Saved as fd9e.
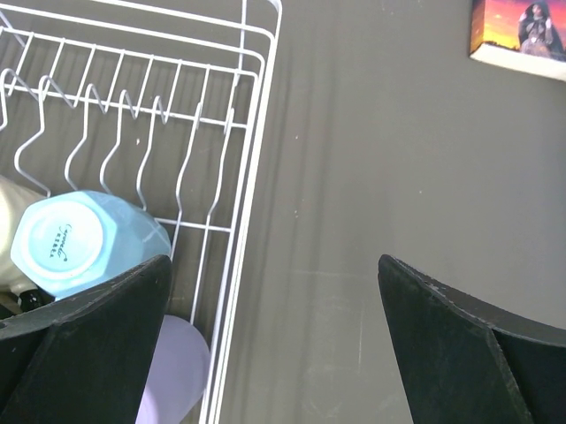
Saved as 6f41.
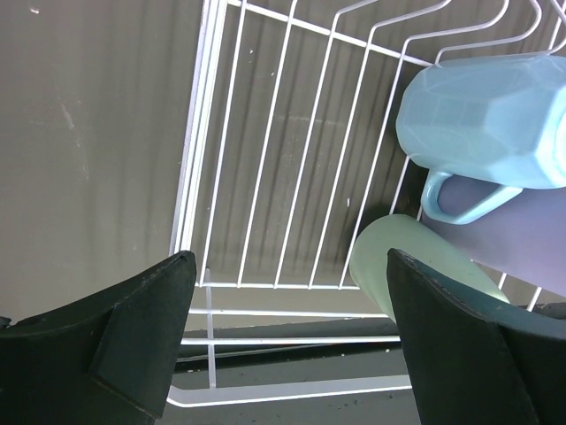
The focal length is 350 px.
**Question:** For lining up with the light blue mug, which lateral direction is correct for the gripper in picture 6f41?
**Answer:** right

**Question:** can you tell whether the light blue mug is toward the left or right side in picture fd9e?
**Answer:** left

